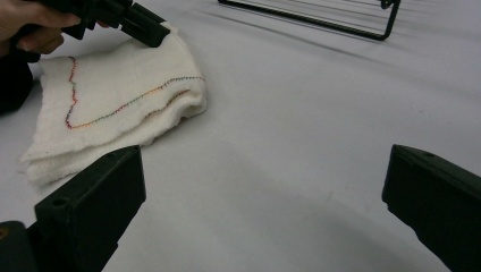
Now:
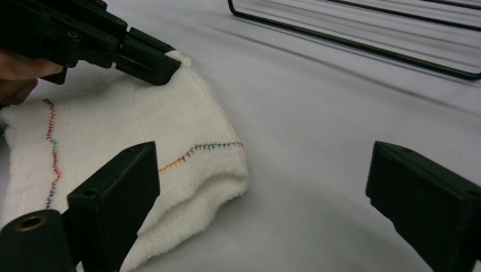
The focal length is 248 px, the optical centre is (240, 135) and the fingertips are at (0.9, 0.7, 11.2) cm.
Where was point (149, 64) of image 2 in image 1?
[145, 27]
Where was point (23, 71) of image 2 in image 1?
[53, 20]
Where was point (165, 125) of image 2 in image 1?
[152, 69]
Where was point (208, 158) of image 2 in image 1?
[178, 85]
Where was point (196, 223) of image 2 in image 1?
[165, 124]
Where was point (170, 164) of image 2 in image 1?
[152, 90]
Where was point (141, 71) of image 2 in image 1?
[139, 33]
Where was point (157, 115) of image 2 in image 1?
[148, 63]
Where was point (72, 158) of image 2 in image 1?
[85, 91]
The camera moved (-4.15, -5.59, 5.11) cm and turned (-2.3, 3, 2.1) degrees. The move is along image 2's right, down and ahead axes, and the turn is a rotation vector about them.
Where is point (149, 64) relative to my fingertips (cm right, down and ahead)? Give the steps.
In image 1: (145, 27)
Lens distortion: small
With the camera's turn undone = (145, 27) rotated by (2.3, -3, -2.1) degrees = (124, 16)
Disparity in y = 16 - 64 = -48 px
Pixels from centre = 16 - 135 = -119 px
Depth = (focal length × move down - pixels from centre × move ahead) / disparity = (248 × (-5.59) - (-119) × 5.11) / (-48) = (-1386.32 - (-608.09)) / (-48) = -778.23 / (-48) = 16.2 cm
Right of the camera = (x - centre x) × depth / focal length = (149 - 240) × 16.2 / 248 = -5.9 cm
Down from the camera = (y - centre y) × depth / focal length = (64 - 135) × 16.2 / 248 = -4.6 cm
Offset = (right, down, depth) - fingertips = (-5.9, -4.6, 16.2) - (0.9, 0.7, 11.2) = (-6.8, -5.3, 5.0) cm
Between the fingers? no
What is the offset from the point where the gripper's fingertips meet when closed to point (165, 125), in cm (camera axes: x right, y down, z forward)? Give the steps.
In image 1: (152, 69)
Lens distortion: small
With the camera's turn undone = (152, 69) rotated by (2.3, -3, -2.1) degrees = (133, 60)
Disparity in y = 60 - 125 = -65 px
Pixels from centre = 60 - 135 = -75 px
Depth = (focal length × move down - pixels from centre × move ahead) / disparity = (248 × (-5.59) - (-75) × 5.11) / (-65) = (-1386.32 - (-383.25)) / (-65) = -1003.07 / (-65) = 15.4 cm
Right of the camera = (x - centre x) × depth / focal length = (165 - 240) × 15.4 / 248 = -4.7 cm
Down from the camera = (y - centre y) × depth / focal length = (125 - 135) × 15.4 / 248 = -0.6 cm
Offset = (right, down, depth) - fingertips = (-4.7, -0.6, 15.4) - (0.9, 0.7, 11.2) = (-5.6, -1.3, 4.2) cm
Between the fingers? no
